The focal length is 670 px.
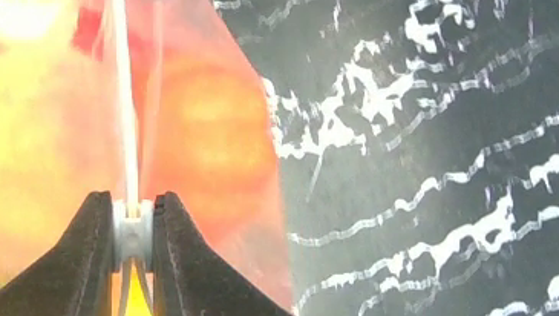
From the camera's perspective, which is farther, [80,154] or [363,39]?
[363,39]

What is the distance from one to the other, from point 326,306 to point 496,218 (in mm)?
121

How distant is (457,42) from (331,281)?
169mm

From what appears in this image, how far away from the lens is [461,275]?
0.443 metres

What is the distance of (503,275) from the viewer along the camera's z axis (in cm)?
45.0

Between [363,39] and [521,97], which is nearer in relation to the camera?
[363,39]

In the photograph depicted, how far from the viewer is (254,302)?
0.090m

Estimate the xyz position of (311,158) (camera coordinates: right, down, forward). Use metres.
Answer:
(0.017, 0.000, 0.417)

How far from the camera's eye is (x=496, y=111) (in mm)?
451

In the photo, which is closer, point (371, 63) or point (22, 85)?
point (22, 85)

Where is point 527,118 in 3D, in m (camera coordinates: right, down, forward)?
(0.152, -0.026, 0.456)

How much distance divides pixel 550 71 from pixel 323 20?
15.1 cm

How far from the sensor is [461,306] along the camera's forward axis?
1.452 ft

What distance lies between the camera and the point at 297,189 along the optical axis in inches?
16.33

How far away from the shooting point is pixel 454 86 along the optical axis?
1.454 feet

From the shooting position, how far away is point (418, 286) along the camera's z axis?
43.5 cm

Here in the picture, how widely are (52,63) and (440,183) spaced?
0.997ft
